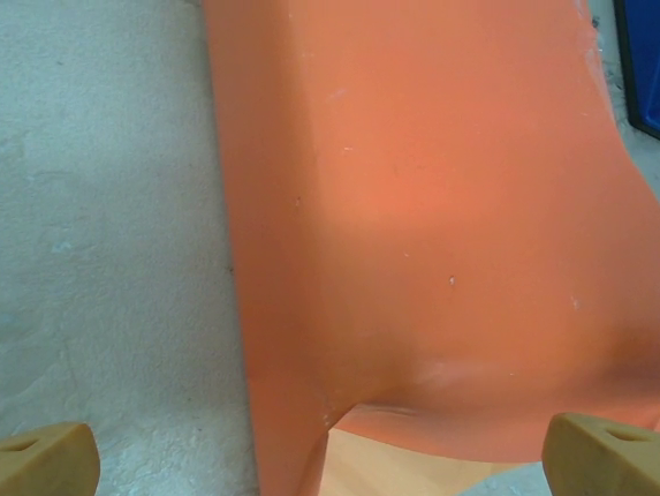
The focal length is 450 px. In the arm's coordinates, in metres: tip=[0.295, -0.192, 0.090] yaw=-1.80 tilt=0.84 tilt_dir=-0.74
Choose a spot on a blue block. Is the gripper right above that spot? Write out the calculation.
Blue block: at (651, 25)
Where the gripper would land: (212, 418)
Offset right in the picture ≈ 0.306 m
Offset up in the picture ≈ 0.275 m
Picture right, in the arm's axes = (cos(yaw), sin(yaw)) = (cos(-1.80), sin(-1.80)) = (-0.227, -0.974)
Picture up, in the arm's axes = (-sin(yaw), cos(yaw)) = (0.974, -0.227)
Move = offset right × picture right + offset up × picture up = 0.306 × (-0.227, -0.974) + 0.275 × (0.974, -0.227) = (0.198, -0.360) m
Target = tip + move = (0.295, -0.192) + (0.198, -0.360) = (0.493, -0.552) m
Distance to move = √(0.198² + (-0.360)²) = 0.411 m
Lined up (within 0.02 m)? 0.411 ≥ 0.02, so no
